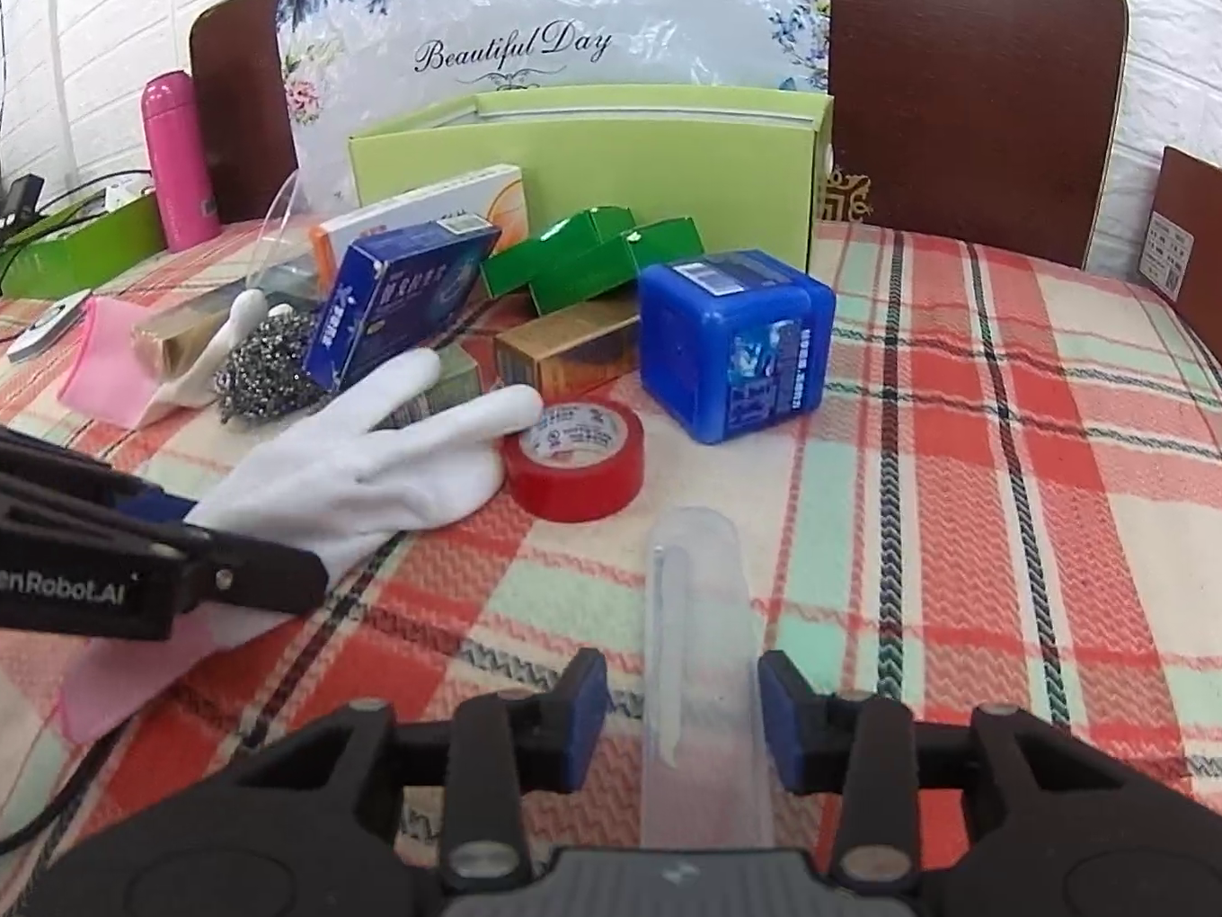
1. open gripper how much for the red tape roll at (x=579, y=464)?
4.5 cm.
2. whats closer to the camera the pink bottle at (x=184, y=144) or the red tape roll at (x=579, y=464)
The red tape roll.
3. Judging by the image, how wide do you think the blue cube box at (x=733, y=326) is?
7.2 cm.
4. Please report the distance between the lens and the blue cube box at (x=733, y=326).
21.5 cm.
